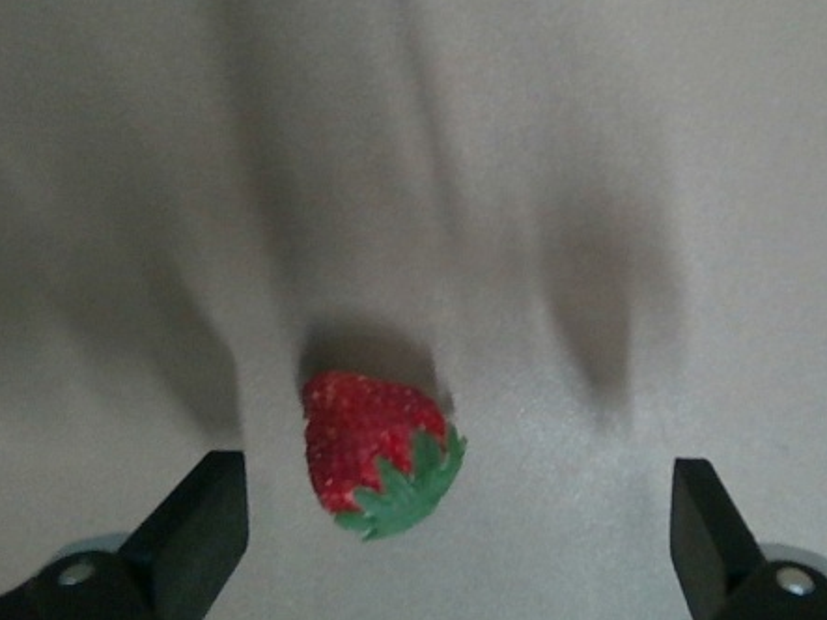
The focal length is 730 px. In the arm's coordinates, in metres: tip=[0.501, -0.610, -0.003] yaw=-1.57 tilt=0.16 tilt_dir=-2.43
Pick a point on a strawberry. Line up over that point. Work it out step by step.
Strawberry: at (381, 449)
Spot straight below the gripper: (459, 486)
Offset right in the picture ≈ -0.015 m
Offset up in the picture ≈ 0.025 m
Picture right, in the arm's axes = (cos(yaw), sin(yaw)) = (cos(-1.57), sin(-1.57)) = (0.001, -1.000)
Picture up, in the arm's axes = (-sin(yaw), cos(yaw)) = (1.000, 0.001)
Move = offset right * picture right + offset up * picture up = -0.015 * (0.001, -1.000) + 0.025 * (1.000, 0.001) = (0.025, 0.015) m
Target = tip + move = (0.501, -0.610) + (0.025, 0.015) = (0.526, -0.595) m
Distance to move = sqrt(0.025^2 + 0.015^2) = 0.029 m
Lined up already (within 0.02 m)? 0.029 >= 0.02, so no
